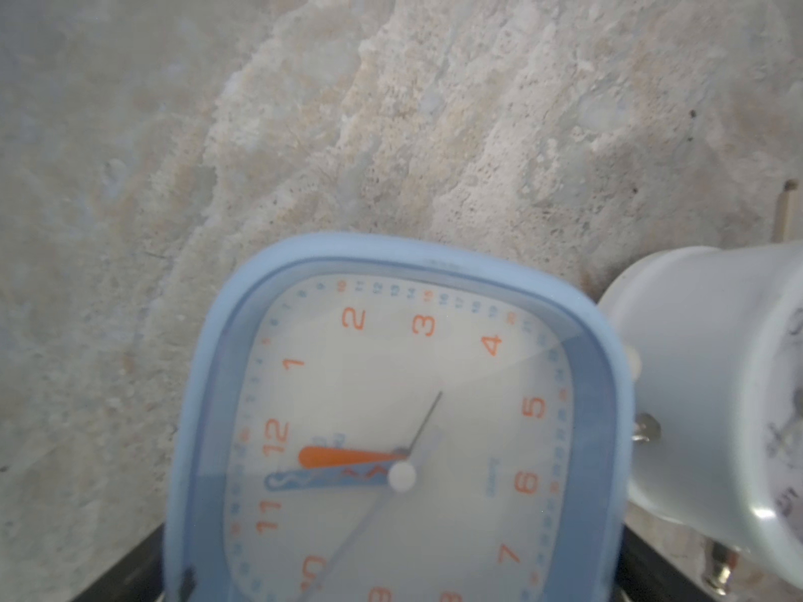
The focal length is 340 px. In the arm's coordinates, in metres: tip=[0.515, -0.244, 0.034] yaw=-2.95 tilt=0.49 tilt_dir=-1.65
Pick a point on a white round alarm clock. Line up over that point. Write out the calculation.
White round alarm clock: at (738, 417)
Spot straight below the gripper: (394, 472)
Error right in the picture ≈ 0.067 m
Error up in the picture ≈ 0.029 m
Picture right, in the arm's axes = (cos(yaw), sin(yaw)) = (cos(-2.95), sin(-2.95)) = (-0.982, -0.190)
Picture up, in the arm's axes = (-sin(yaw), cos(yaw)) = (0.190, -0.982)
Move = error right · picture right + error up · picture up = 0.067 · (-0.982, -0.190) + 0.029 · (0.190, -0.982) = (-0.060, -0.041) m
Goal = tip + move = (0.515, -0.244) + (-0.060, -0.041) = (0.455, -0.285) m
Length of the move = √((-0.060)² + (-0.041)²) = 0.073 m
Already lined up (within 0.02 m)? 0.073 ≥ 0.02, so no
